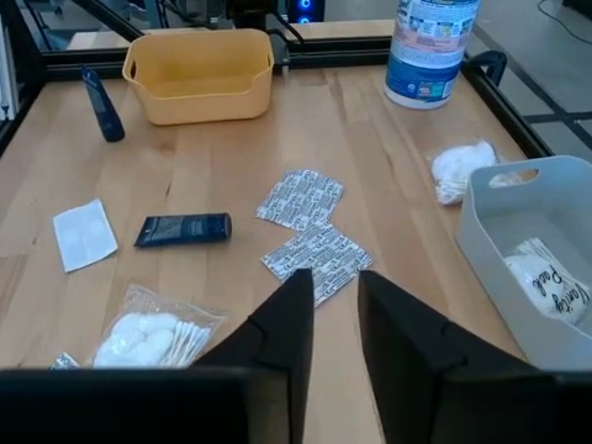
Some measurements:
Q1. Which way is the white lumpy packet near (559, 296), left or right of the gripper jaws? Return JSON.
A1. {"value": "right"}

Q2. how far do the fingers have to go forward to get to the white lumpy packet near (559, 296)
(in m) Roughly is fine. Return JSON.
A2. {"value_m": 0.23}

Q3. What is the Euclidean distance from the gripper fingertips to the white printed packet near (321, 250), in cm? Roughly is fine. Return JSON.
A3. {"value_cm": 33}

